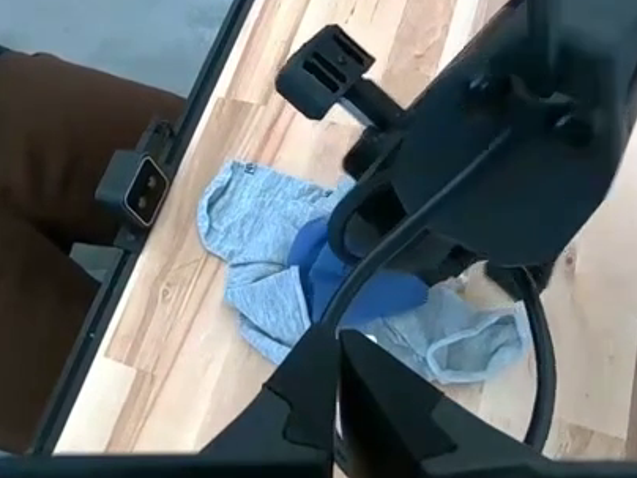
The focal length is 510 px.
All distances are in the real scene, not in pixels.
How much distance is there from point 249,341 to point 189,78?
1210mm

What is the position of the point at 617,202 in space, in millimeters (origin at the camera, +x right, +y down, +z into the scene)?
(222, -27, 394)

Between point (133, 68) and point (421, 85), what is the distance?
48.20 inches

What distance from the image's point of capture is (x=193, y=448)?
34.4 centimetres

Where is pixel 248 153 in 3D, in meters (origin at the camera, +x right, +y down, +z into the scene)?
(-0.060, -0.072, 0.433)

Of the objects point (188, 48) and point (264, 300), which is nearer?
point (264, 300)

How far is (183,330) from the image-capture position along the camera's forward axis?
37.7 cm

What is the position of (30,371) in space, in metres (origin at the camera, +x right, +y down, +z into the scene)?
(-0.320, 0.147, 0.542)

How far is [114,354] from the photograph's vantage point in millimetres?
372

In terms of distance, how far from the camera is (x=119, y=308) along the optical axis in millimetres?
386

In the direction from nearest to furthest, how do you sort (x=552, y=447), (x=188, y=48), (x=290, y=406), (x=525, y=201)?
1. (x=290, y=406)
2. (x=525, y=201)
3. (x=552, y=447)
4. (x=188, y=48)

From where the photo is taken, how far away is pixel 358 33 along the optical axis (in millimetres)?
473

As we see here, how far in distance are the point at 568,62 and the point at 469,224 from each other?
0.06 meters

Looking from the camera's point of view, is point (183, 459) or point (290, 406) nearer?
point (183, 459)

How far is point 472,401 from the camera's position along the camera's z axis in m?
0.34

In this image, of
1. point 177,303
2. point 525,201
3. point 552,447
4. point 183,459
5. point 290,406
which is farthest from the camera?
point 177,303

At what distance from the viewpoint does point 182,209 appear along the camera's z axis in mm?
415

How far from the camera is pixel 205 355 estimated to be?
0.37m

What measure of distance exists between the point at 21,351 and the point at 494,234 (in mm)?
544

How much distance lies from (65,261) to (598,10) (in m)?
0.61

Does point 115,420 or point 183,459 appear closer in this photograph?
point 183,459

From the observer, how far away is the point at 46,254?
0.59 meters

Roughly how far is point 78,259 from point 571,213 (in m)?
0.69
